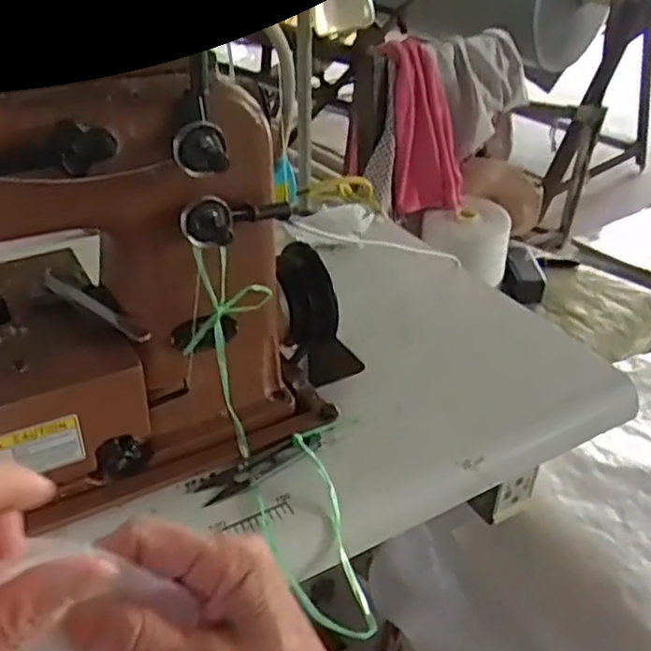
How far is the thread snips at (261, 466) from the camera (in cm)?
50.5
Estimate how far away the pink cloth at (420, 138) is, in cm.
122.3
